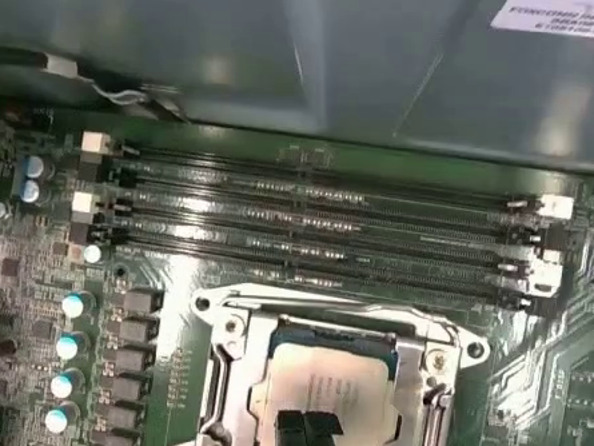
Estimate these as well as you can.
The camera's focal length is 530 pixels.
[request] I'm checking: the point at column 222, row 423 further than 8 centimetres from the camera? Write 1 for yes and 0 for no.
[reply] 1
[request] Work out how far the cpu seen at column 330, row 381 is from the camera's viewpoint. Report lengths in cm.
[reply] 17.7
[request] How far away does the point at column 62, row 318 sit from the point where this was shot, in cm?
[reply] 19.1
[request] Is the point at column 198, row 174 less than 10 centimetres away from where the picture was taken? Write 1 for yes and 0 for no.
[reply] 0
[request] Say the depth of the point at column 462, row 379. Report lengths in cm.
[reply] 18.1
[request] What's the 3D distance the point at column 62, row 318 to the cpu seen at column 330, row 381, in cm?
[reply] 10.1
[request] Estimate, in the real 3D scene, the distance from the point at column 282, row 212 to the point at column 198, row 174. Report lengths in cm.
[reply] 3.3
